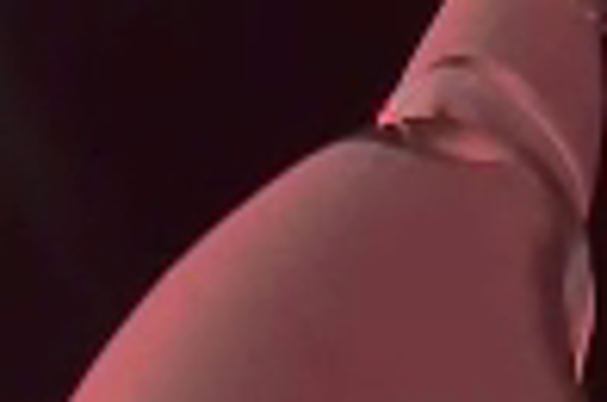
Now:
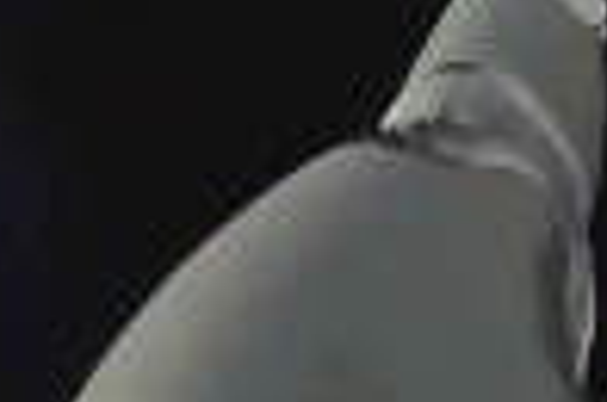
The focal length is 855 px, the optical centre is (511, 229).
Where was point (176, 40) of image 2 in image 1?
[246, 120]
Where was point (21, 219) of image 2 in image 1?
[91, 292]
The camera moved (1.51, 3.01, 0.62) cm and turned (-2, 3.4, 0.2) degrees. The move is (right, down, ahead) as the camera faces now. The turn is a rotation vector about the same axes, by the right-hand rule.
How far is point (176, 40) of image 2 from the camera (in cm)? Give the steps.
In image 1: (246, 120)
Lens distortion: too large to triangulate
Depth ~ 68.4 cm
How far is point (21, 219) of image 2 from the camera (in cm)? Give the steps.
In image 1: (91, 292)
Lens distortion: too large to triangulate
Depth ~ 70.1 cm
